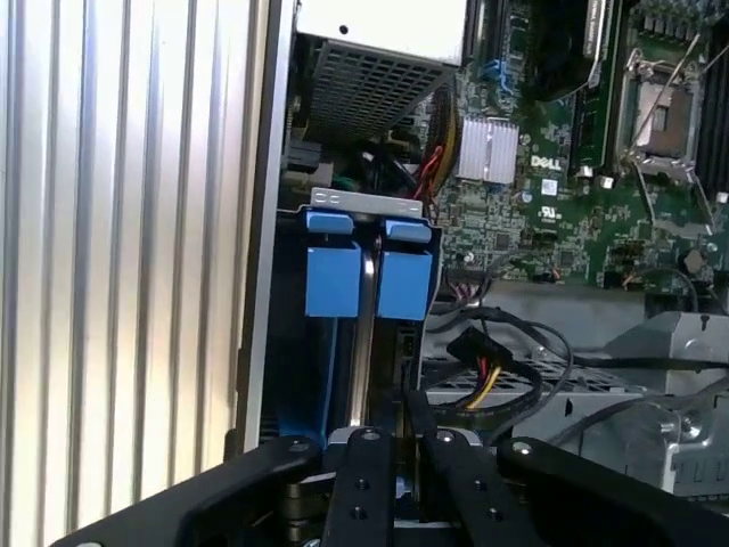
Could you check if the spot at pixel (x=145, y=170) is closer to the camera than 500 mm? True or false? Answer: True
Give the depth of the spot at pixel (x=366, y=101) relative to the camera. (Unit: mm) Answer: 218 mm
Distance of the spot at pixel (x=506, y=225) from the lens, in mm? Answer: 340 mm
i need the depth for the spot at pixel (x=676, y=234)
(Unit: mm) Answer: 369 mm
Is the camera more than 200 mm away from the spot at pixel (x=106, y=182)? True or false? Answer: True
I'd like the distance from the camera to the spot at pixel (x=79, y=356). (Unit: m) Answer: 0.302 m
